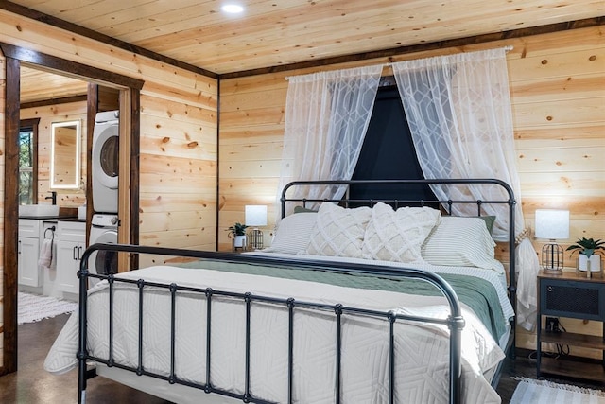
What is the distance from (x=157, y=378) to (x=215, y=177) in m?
2.97

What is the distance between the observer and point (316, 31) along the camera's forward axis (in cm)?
371

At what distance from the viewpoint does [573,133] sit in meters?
3.47

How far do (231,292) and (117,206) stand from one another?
2.72 meters

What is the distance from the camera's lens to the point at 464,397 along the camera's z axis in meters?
1.62

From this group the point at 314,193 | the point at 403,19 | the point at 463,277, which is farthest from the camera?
the point at 314,193

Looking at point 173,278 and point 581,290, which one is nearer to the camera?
point 173,278

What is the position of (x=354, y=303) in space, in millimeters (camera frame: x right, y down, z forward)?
(203, 398, 1906)

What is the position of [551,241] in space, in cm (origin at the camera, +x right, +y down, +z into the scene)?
(181, 29, 353)

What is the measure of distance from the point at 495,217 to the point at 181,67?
10.1 ft

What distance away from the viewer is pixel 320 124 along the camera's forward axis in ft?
14.2

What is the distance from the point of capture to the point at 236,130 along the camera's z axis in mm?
4949

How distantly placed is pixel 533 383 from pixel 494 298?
899 millimetres

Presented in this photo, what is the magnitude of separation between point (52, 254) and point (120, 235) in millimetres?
1736

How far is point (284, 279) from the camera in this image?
2525mm

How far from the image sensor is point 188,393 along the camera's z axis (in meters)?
2.22

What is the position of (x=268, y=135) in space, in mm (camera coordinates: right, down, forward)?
(-330, -650, 4758)

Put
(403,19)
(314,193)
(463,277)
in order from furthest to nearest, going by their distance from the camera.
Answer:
(314,193)
(403,19)
(463,277)

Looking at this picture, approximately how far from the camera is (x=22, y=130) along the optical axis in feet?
21.9

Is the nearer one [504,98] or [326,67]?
[504,98]

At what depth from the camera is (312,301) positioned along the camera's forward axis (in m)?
1.97

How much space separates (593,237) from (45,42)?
13.4 ft

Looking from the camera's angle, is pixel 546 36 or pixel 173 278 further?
pixel 546 36
